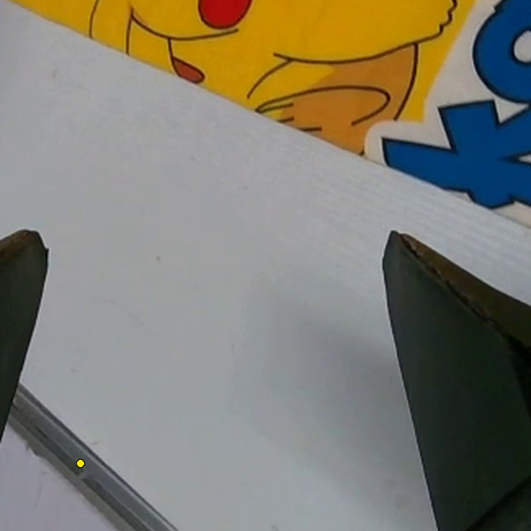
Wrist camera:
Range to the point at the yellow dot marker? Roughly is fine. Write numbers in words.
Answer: sixteen inches
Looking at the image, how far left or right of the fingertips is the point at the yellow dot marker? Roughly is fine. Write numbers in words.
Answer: left by four inches
